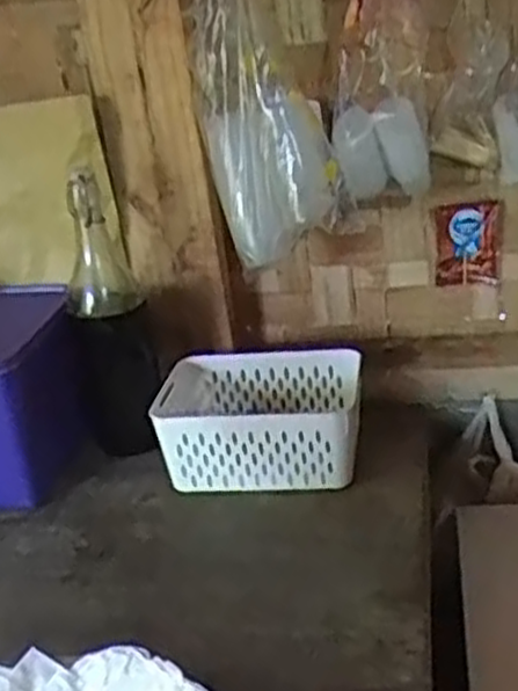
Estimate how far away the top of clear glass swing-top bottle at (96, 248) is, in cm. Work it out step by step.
Opposite edges: (71, 171), (129, 313)
Physical size ≈ 16.3 cm
Size in pixels = √((129 - 71)² + (313 - 171)²) = 153 px
Focal length ≈ 880 px
Depth = focal length × physical size / size in pixels = 880 × 16.3 / 153 = 93.8 cm
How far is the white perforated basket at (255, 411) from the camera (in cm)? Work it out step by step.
Opposite edges: (150, 421), (360, 415)
Physical size ≈ 22.3 cm
Size in pixels = √((360 - 150)² + (421 - 415)²) = 210 px
Depth = focal length × physical size / size in pixels = 880 × 22.3 / 210 = 93.4 cm
